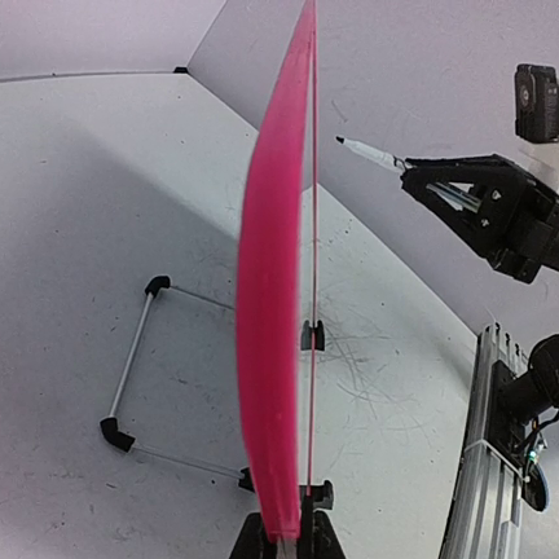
Q1. What's the z-distance of the white marker seen at (386, 161) from the camera?
A1. 28.6 centimetres

Q2. Which way must you shift to be aligned with the white marker seen at (386, 161): left or right?
A2. right

Q3. Please tell me if, in the camera image, the end effector must shift up or down to be aimed at the white marker seen at (386, 161).
A3. up

